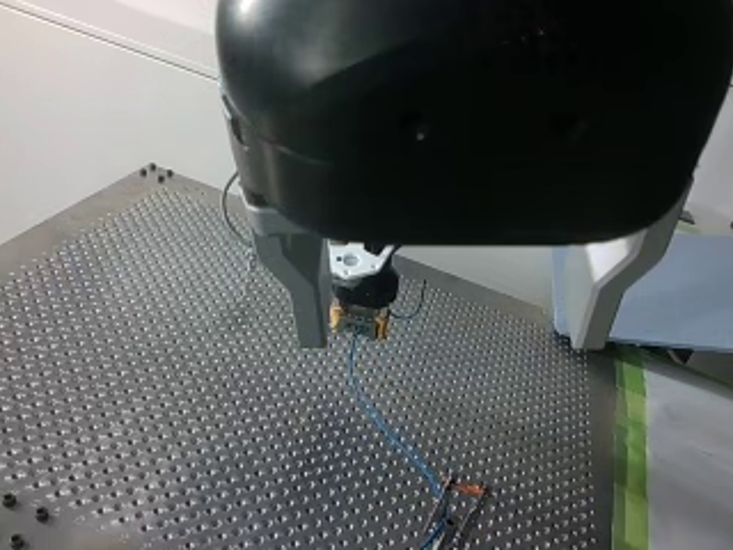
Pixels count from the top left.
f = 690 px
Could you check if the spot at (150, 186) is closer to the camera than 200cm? yes
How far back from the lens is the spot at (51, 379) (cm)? 71cm
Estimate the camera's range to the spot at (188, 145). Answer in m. 1.66m
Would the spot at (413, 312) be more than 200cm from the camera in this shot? no
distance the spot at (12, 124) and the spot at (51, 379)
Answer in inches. 50in
